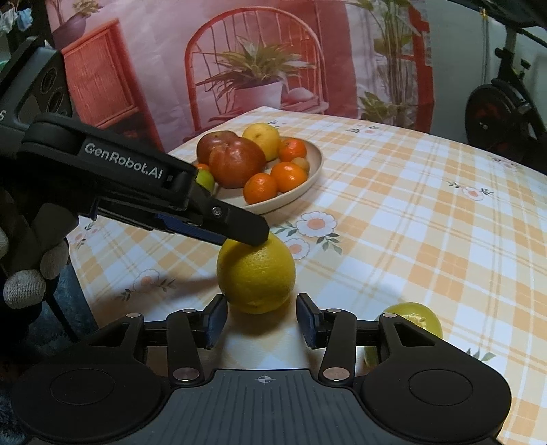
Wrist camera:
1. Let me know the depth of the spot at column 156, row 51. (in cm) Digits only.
50.8
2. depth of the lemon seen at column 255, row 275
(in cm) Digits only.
14.9
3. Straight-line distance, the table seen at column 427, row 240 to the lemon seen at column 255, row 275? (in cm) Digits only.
16.7
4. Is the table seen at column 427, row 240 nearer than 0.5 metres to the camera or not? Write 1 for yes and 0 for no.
1
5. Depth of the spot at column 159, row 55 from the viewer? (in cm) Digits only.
51.8
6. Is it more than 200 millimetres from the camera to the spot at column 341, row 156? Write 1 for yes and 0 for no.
1
